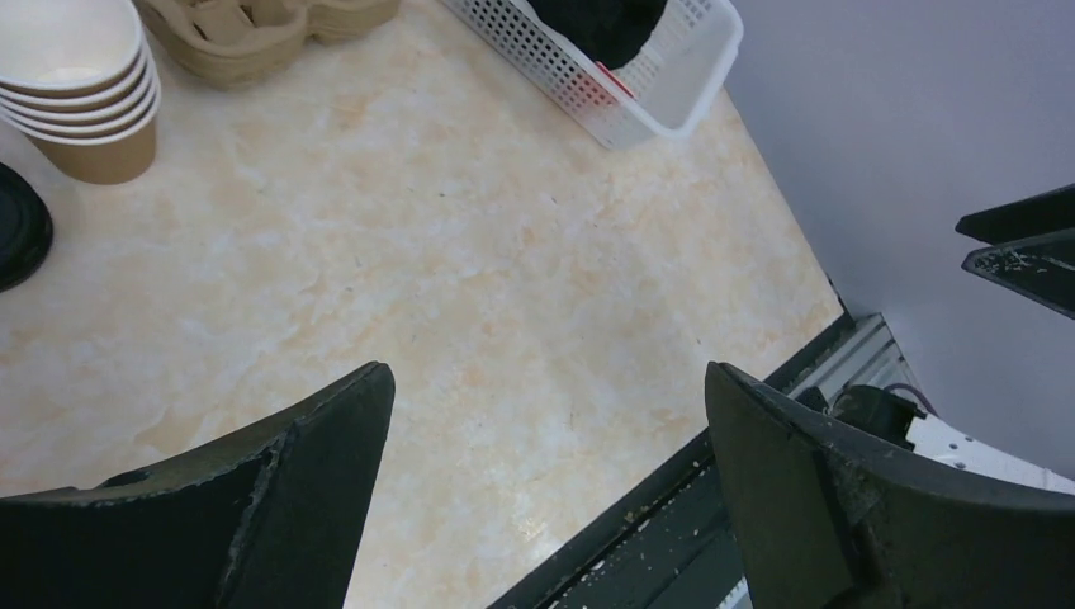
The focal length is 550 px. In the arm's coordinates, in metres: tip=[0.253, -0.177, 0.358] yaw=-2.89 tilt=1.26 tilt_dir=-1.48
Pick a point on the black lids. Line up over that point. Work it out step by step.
Black lids: pixel (14, 229)
Where the gripper would land: (355, 460)
Gap right in the picture ≈ -0.234 m
Gap up in the picture ≈ 0.133 m
Picture right, in the arm's axes = (cos(yaw), sin(yaw)) = (cos(-2.89), sin(-2.89)) = (-0.969, -0.249)
Picture up, in the arm's axes = (-sin(yaw), cos(yaw)) = (0.249, -0.969)
Move = gap right × picture right + gap up × picture up = -0.234 × (-0.969, -0.249) + 0.133 × (0.249, -0.969) = (0.260, -0.071) m
Target = tip + move = (0.253, -0.177) + (0.260, -0.071) = (0.513, -0.248) m
Distance to move = √(0.260² + (-0.071)²) = 0.270 m
Lined up already (within 0.02 m)? 0.270 ≥ 0.02, so no
